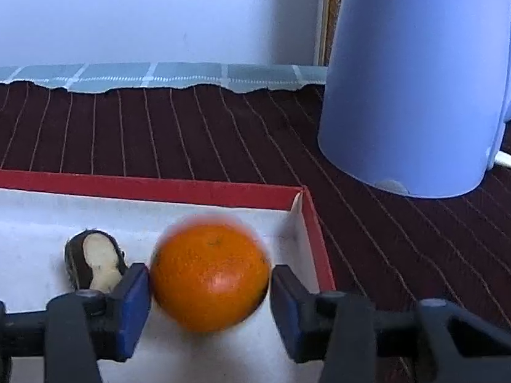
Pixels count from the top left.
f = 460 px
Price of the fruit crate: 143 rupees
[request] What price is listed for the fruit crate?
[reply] 143 rupees
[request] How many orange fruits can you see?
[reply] Just one
[request] I need the width of the blurred orange located at (211, 276). (in centimetres)
[reply] 3.4
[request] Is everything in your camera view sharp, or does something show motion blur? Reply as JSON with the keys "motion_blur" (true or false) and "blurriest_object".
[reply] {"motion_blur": true, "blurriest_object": "orange fruit"}
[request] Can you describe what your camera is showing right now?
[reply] Black gripper fingers are on either side of an orange fruit over a white box with a red rim, with a small dark and pale object nearby and a blue container standing on a dark striped cloth.
[request] depth check: the blurred orange located at (211, 276) vs the red-rimmed white tray located at (79, 181), which is farther
[reply] red-rimmed white tray
